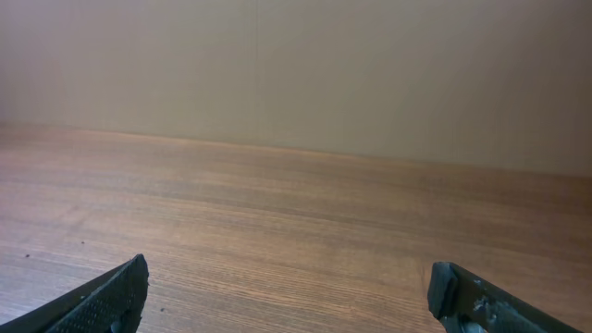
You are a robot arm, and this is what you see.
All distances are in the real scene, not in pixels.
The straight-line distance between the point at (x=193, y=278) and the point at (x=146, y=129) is 488 millimeters.
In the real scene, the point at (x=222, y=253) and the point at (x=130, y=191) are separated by 222 millimeters, point to point.
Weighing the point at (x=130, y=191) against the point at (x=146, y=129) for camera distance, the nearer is the point at (x=130, y=191).
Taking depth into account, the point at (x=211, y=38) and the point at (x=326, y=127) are 286 millimeters apart.
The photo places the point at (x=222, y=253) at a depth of 355 millimeters.
